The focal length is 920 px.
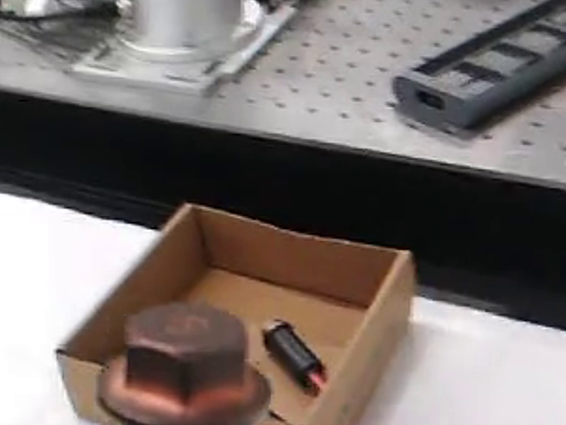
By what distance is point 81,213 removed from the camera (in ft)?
2.220

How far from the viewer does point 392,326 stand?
0.521m

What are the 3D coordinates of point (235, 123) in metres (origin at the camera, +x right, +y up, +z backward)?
(-0.033, 0.063, -0.653)

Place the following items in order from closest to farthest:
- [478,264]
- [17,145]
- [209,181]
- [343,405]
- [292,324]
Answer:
[343,405], [292,324], [478,264], [209,181], [17,145]

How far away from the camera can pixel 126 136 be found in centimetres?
70.5

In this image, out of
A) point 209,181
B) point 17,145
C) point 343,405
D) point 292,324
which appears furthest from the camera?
point 17,145

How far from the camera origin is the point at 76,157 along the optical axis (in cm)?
74.5

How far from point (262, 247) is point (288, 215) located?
0.326ft

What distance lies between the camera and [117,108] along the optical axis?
693 mm

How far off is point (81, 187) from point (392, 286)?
1.038ft

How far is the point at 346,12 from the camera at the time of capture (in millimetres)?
786

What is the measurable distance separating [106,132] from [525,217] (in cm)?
31.9

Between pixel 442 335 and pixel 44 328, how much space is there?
245 mm

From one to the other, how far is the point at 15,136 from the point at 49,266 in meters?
0.187

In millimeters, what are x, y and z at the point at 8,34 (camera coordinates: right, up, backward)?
(-245, 159, -810)

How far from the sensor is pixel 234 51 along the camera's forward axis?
72.9cm

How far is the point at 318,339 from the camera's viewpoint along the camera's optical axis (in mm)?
544

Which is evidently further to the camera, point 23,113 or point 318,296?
point 23,113

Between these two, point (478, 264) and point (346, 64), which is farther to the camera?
point (346, 64)

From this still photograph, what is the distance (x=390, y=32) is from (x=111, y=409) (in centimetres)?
67.4

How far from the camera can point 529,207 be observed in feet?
1.911

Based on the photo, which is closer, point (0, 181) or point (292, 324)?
point (292, 324)

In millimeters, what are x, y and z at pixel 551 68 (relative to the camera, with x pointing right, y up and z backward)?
(179, 96, -652)
